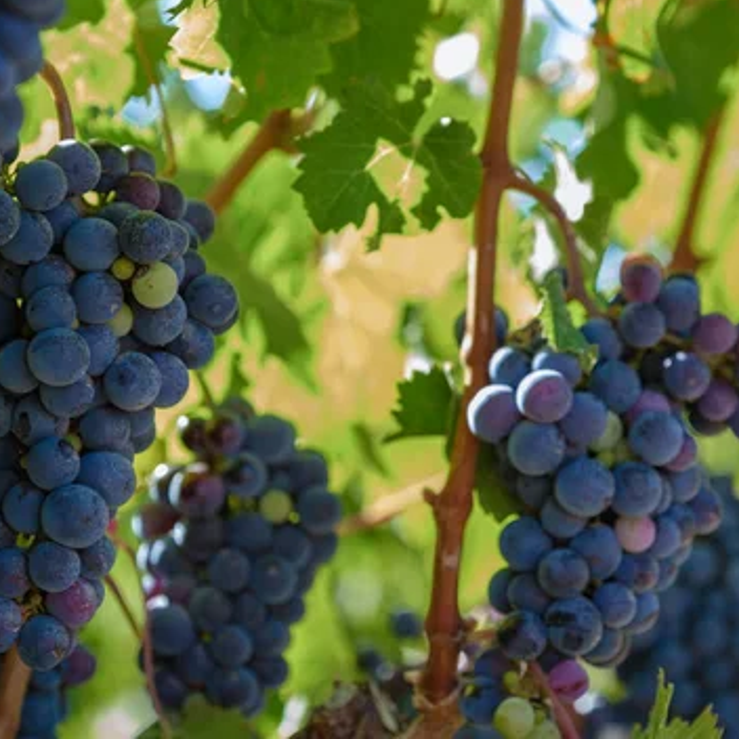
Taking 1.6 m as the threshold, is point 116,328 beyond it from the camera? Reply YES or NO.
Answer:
NO
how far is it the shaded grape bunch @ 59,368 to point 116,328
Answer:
0.031 m
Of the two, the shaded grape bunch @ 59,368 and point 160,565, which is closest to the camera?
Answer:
the shaded grape bunch @ 59,368
